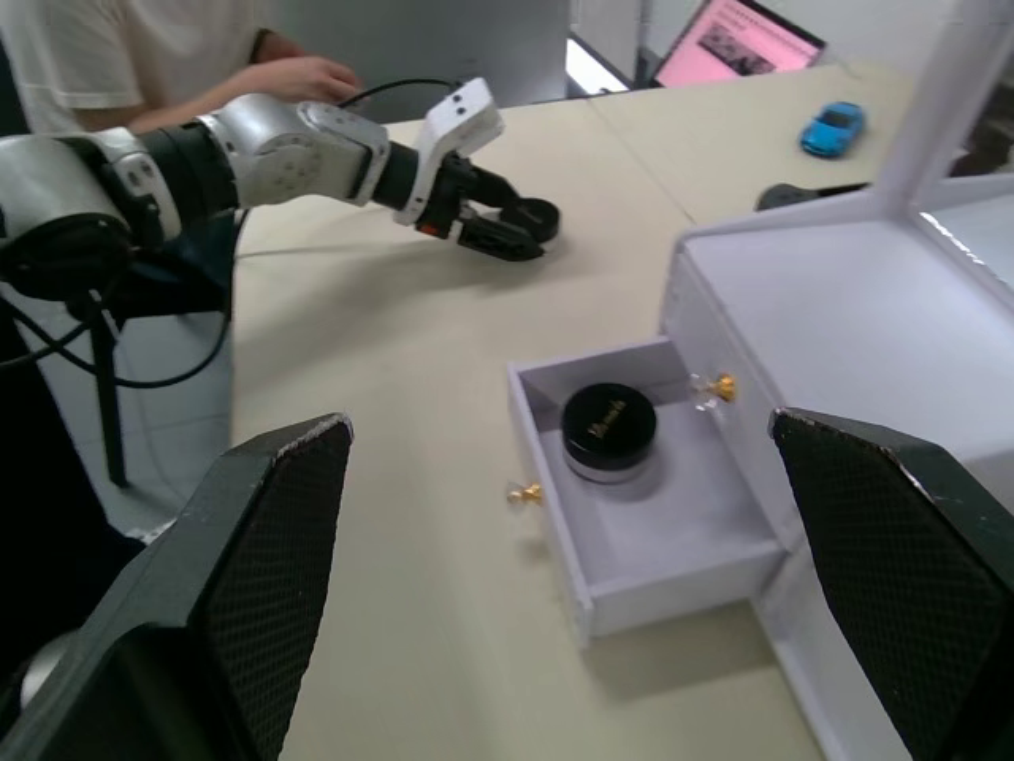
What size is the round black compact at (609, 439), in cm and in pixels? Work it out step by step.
Real size: about 5.4 cm
Endpoints: (609, 384), (609, 482)
Apparent size = 482 - 384 = 98 px
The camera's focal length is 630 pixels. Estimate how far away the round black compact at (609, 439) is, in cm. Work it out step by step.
Distance from the camera = focal length * real size / apparent size = 630 * 5.4 / 98 = 34.7 cm
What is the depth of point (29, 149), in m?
0.311
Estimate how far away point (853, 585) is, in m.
0.082
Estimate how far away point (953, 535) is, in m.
0.063
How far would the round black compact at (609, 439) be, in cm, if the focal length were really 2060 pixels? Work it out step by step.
Distance from the camera = focal length * real size / apparent size = 2060 * 5.4 / 98 = 113.5 cm
